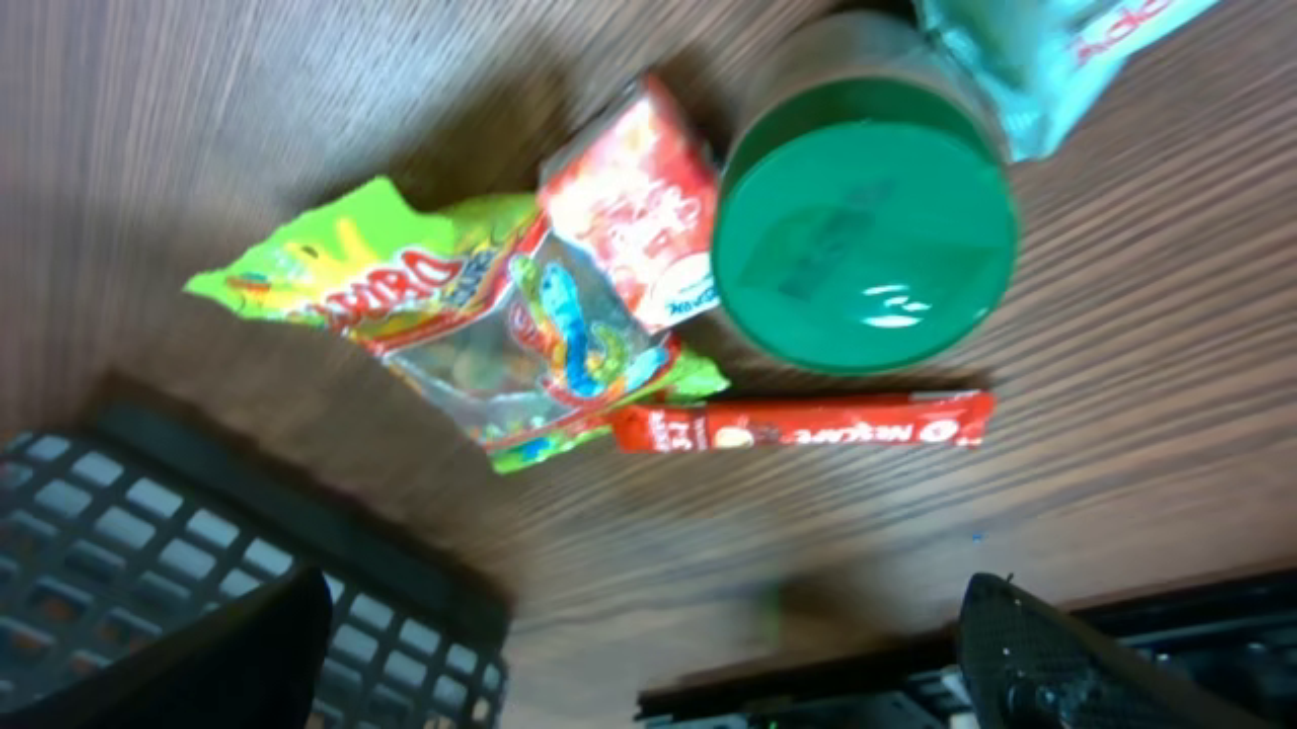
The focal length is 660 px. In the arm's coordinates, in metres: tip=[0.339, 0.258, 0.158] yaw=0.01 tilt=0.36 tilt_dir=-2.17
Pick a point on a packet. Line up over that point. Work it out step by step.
Packet: at (471, 300)
Where the gripper would land: (720, 279)
Gap right in the image ≈ -0.100 m
Gap up in the image ≈ -0.063 m
Image right, in the arm's axes = (cos(yaw), sin(yaw)) = (cos(0.01), sin(0.01)) = (1.000, 0.010)
Image up, in the arm's axes = (-sin(yaw), cos(yaw)) = (-0.010, 1.000)
Move = gap right × image right + gap up × image up = -0.100 × (1.000, 0.010) + (-0.063) × (-0.010, 1.000) = (-0.099, -0.064) m
Target = tip + move = (0.339, 0.258) + (-0.099, -0.064) = (0.240, 0.194) m
Distance to move = √((-0.099)² + (-0.064)²) = 0.118 m
Lined up already (within 0.02 m)? 0.118 ≥ 0.02, so no
